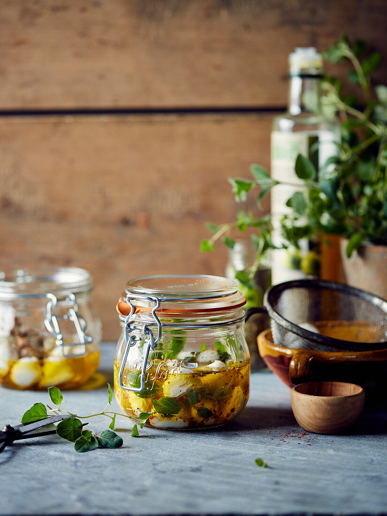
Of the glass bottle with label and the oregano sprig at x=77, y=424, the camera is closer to the oregano sprig.
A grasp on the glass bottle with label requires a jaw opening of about 2.2 inches.
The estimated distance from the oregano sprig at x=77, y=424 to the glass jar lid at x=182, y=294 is 4.6 inches.
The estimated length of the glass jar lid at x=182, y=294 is 3.3 inches.
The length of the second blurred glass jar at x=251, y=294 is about 4.6 inches.
